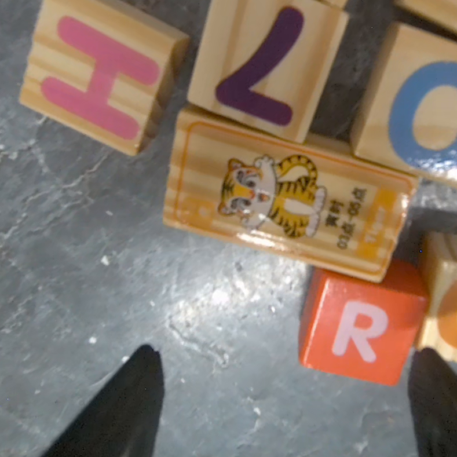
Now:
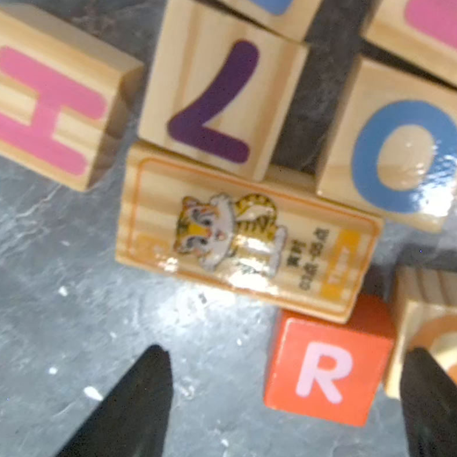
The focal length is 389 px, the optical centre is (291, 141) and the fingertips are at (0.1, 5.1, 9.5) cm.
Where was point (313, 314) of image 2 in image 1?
[350, 273]
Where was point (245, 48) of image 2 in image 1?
[290, 14]
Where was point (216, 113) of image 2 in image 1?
[262, 77]
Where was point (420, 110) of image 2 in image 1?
[455, 72]
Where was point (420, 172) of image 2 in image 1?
[453, 132]
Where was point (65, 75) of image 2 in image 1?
[122, 42]
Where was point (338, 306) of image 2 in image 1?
[374, 264]
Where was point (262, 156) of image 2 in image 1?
[304, 118]
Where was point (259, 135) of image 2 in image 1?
[302, 98]
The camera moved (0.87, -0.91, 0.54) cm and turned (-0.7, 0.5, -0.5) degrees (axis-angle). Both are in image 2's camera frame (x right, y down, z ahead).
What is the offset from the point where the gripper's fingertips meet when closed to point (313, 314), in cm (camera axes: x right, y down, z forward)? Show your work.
Match in image 1: (350, 273)
Lens distortion: small
Without the rotation = (350, 273) rotated by (0.7, -0.5, 0.5) degrees = (345, 268)
Parallax in y = 268 - 314 = -46 px
Pixels from centre = 268 - 141 = 127 px
Depth = (focal length * move down - pixels from centre * move ahead) / parallax = (389 * (-0.91) - 127 * 0.54) / (-46) = (-353.99 - 68.58) / (-46) = -422.57 / (-46) = 9.2 cm
Right of the camera ≈ 0.5 cm
Down from the camera ≈ 3.8 cm
From the fingertips = (right, down, depth) - fingertips = (0.5, 3.8, 9.2) - (0.1, 5.1, 9.5) = (0.4, -1.3, -0.3) cm
Between the fingers? maybe
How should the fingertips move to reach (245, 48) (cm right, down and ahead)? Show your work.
Match in image 1: (290, 14)
Lens distortion: small
Without the rotation = (290, 14) rotated by (0.7, -0.5, 0.5) degrees = (288, 9)
Parallax in x = 288 - 245 = 43 px
Pixels from centre = 288 - 291 = -3 px
Depth = (focal length * move right - pixels from centre * move ahead) / parallax = (389 * 0.87 - (-3) * 0.54) / 43 = (338.43 - (-1.62)) / 43 = 340.05 / 43 = 7.9 cm
Right of the camera = (x - centre x) * depth / focal length = (245 - 291) * 7.9 / 389 = -0.9 cm
Down from the camera = (y - centre y) * depth / focal length = (48 - 141) * 7.9 / 389 = -1.9 cm
From the fingertips = (right, down, depth) - fingertips = (-0.9, -1.9, 7.9) - (0.1, 5.1, 9.5) = (-1.0, -7.0, -1.6) cm
Between the fingers? no
